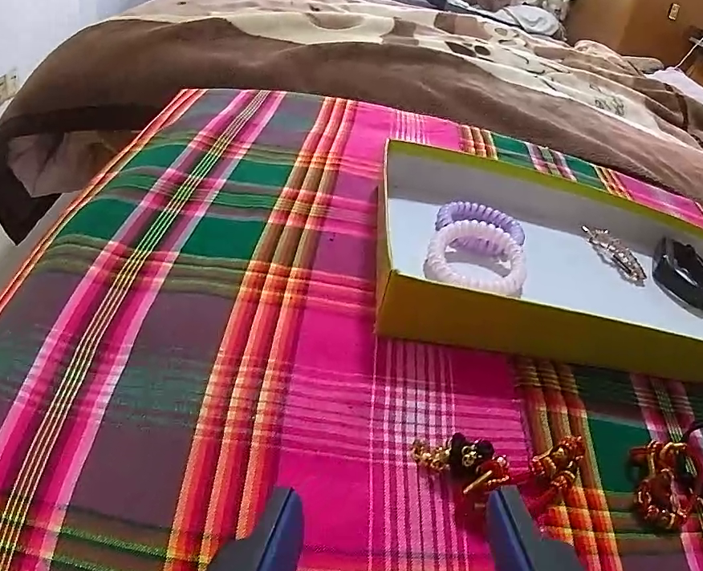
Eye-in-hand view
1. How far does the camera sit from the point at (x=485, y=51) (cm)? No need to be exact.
roughly 104 cm
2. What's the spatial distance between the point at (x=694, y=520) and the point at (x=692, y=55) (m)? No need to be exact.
roughly 2.45 m
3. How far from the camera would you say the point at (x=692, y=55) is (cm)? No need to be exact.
roughly 173 cm
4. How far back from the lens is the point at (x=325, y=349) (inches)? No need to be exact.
roughly 8 in
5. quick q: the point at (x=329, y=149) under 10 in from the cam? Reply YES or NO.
NO
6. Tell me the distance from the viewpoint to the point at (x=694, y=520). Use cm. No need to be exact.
roughly 16 cm
